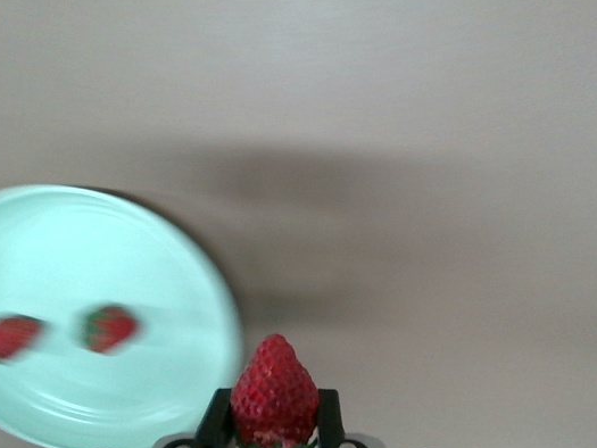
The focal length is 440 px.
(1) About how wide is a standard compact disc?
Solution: A standard compact disc is about 12 centimetres across.
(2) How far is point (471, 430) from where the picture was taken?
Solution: about 32.9 cm
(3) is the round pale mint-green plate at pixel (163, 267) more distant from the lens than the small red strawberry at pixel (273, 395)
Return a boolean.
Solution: true
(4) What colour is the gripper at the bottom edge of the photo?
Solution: Black
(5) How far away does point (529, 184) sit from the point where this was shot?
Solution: about 27.4 cm
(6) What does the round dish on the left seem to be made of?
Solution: It looks like smooth plastic, though it could be glazed ceramic.
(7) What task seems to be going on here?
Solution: Moving strawberries to or from a plate
